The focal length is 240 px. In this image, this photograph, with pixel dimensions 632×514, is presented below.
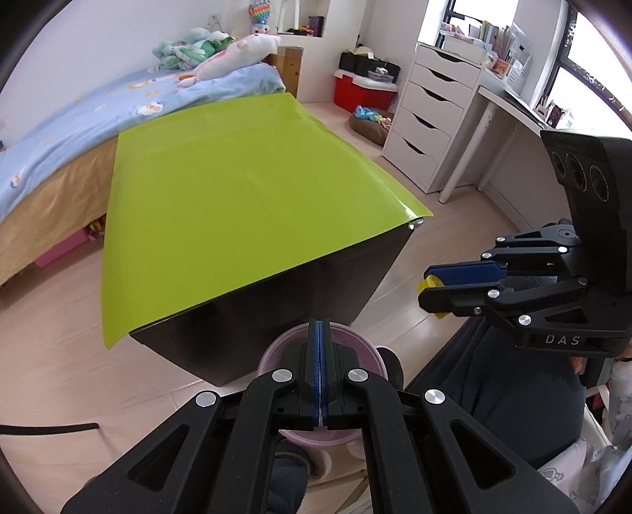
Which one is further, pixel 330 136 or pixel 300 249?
pixel 330 136

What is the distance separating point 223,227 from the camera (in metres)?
0.27

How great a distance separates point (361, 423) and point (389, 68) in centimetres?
200.7

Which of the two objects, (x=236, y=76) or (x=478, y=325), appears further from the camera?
(x=236, y=76)

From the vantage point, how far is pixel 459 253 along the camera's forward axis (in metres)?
0.87

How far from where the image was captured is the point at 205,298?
21.4 cm

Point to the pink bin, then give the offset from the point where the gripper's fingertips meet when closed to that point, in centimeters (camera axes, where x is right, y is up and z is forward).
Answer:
[272, 350], offset (-7.3, -9.5, 23.2)

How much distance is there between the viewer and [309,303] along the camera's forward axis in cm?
35.7

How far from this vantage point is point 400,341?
62.9 centimetres

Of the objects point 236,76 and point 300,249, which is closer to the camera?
point 300,249

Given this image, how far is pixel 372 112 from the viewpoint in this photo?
4.276ft

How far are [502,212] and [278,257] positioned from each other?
59.99 inches

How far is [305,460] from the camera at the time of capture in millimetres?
329

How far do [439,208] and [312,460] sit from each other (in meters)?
1.09

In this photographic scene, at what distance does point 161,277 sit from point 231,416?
8.21 inches

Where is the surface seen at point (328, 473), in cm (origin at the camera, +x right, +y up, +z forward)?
(2.0, -45.2, 39.3)

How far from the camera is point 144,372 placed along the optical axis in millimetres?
464

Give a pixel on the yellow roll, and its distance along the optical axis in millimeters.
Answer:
(431, 282), 149 millimeters

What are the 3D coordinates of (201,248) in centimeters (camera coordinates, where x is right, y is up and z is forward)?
(-12.9, 2.1, 24.5)
